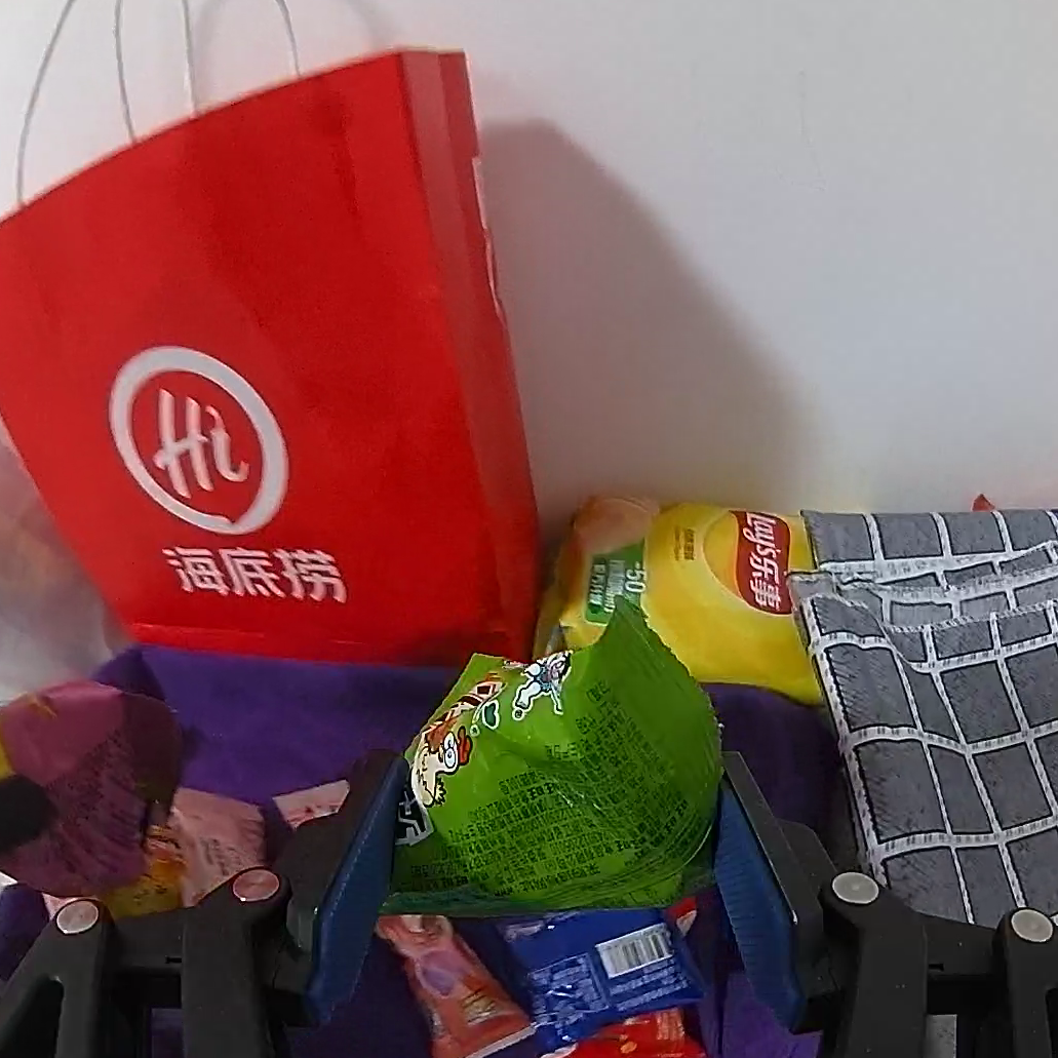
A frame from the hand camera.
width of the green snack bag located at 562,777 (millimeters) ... 51
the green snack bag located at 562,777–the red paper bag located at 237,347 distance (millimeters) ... 173
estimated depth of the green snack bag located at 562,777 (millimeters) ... 87
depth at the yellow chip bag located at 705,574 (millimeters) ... 290
